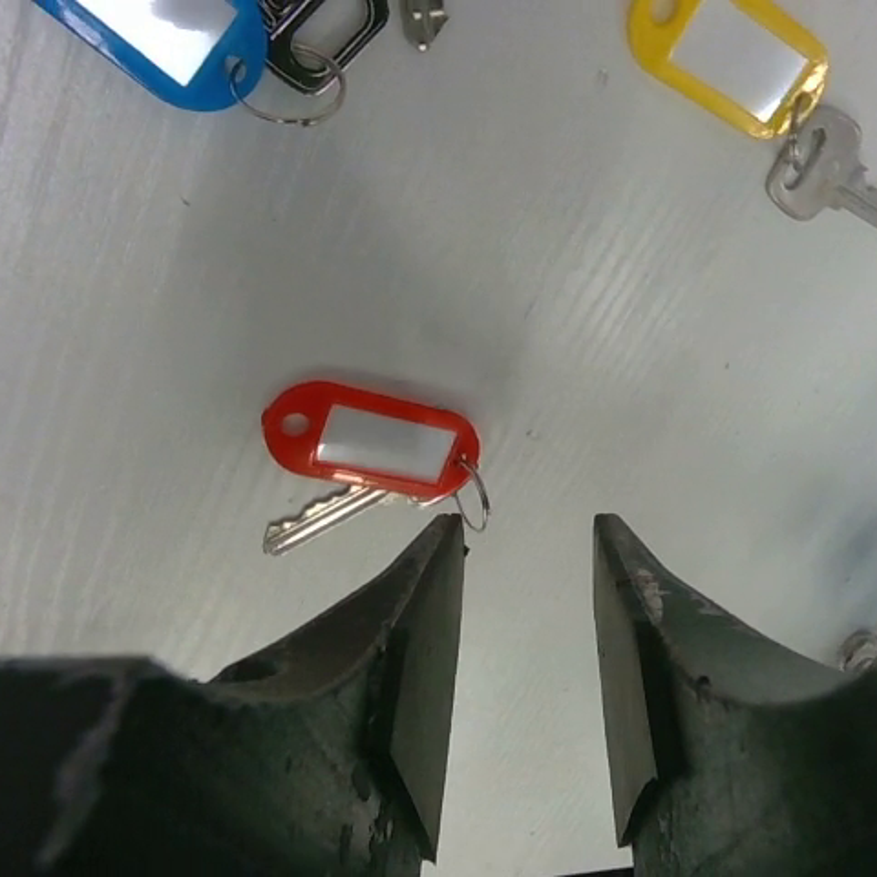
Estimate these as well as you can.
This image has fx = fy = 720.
Is the red tag located at (327, 430) to the right of the blue tag located at (178, 46) or to the left of it, in the image?
(A) left
(B) right
=> (B) right
In relation to the red tag located at (327, 430), is the yellow-tagged key right or left in the image?
(A) right
(B) left
=> (A) right
What vertical direction in the picture is the red tag located at (327, 430) from the blue tag located at (178, 46), up or down?
(A) down
(B) up
=> (A) down
